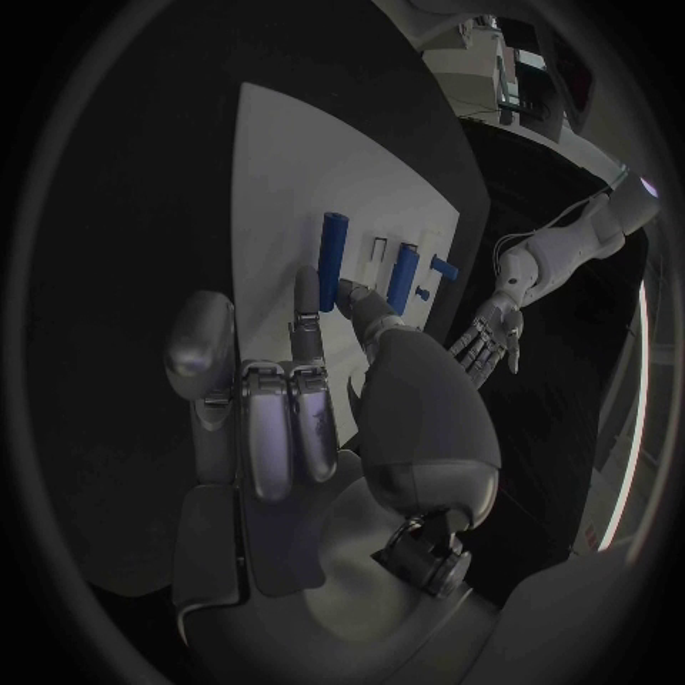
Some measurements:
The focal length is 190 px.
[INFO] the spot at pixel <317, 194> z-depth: 122 millimetres
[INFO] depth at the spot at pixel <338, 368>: 212 millimetres
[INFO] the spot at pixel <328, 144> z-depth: 109 millimetres
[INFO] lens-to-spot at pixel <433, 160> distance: 193 millimetres
